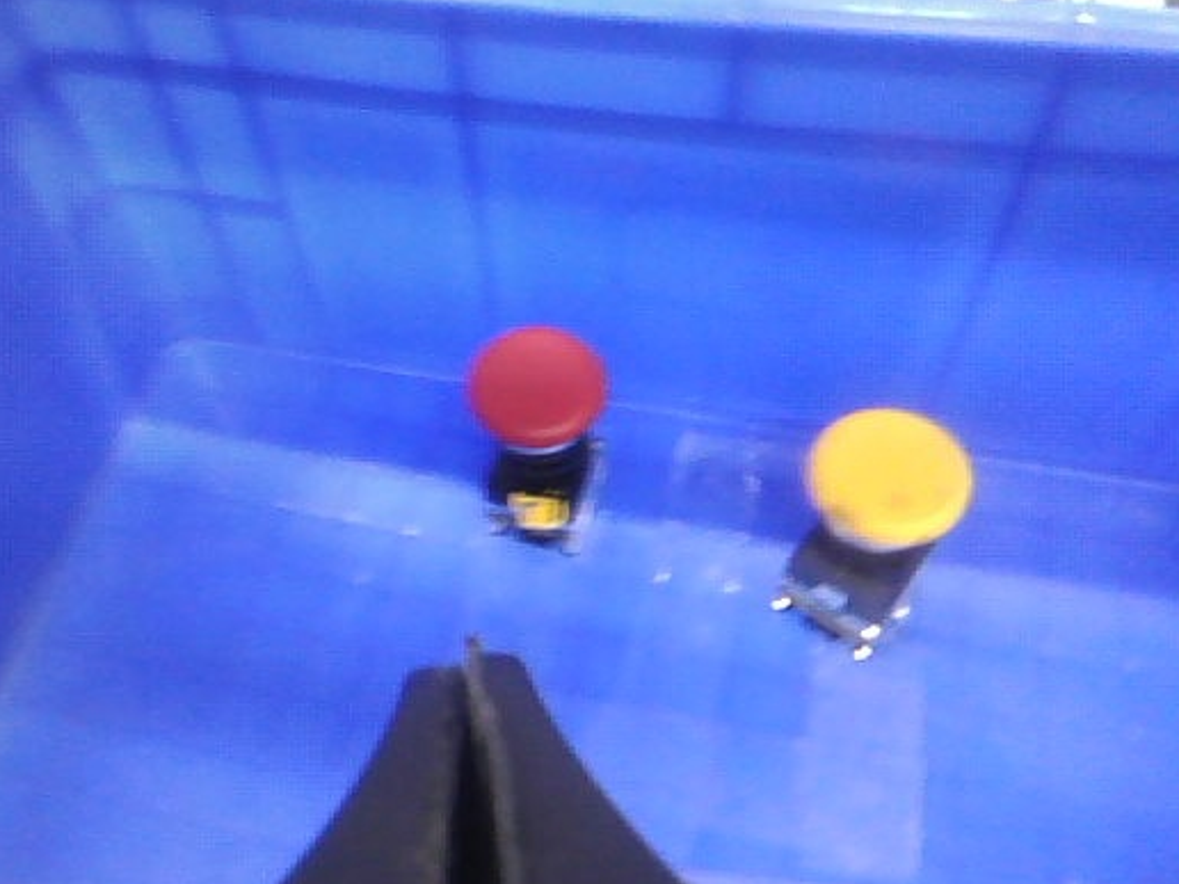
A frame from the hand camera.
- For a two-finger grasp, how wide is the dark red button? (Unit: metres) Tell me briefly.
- 0.037 meters
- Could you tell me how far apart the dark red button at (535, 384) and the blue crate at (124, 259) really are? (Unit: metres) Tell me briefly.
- Straight line: 0.155 meters.
